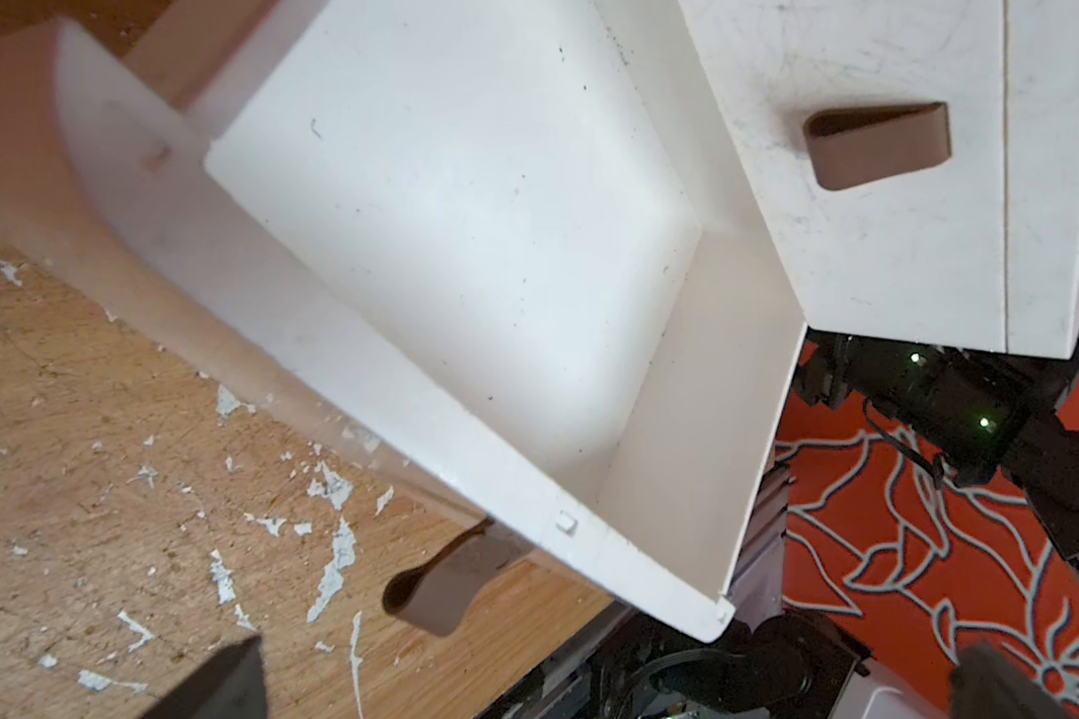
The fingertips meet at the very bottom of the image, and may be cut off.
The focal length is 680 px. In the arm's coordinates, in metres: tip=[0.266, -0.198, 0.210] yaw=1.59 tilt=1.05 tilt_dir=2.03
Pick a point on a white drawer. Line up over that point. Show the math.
White drawer: pixel (455, 209)
Where the gripper would land: (39, 442)
Error right in the picture: about 0.083 m
Error up in the picture: about 0.064 m
Picture right, in the arm's axes = (cos(yaw), sin(yaw)) = (cos(1.59), sin(1.59)) = (-0.019, 1.000)
Picture up, in the arm's axes = (-sin(yaw), cos(yaw)) = (-1.000, -0.019)
Move = error right * picture right + error up * picture up = 0.083 * (-0.019, 1.000) + 0.064 * (-1.000, -0.019) = (-0.066, 0.082) m
Target = tip + move = (0.266, -0.198) + (-0.066, 0.082) = (0.200, -0.116) m
Length of the move = sqrt((-0.066)^2 + 0.082^2) = 0.105 m
Lined up before moving (within 0.02 m)? 0.105 >= 0.02, so no
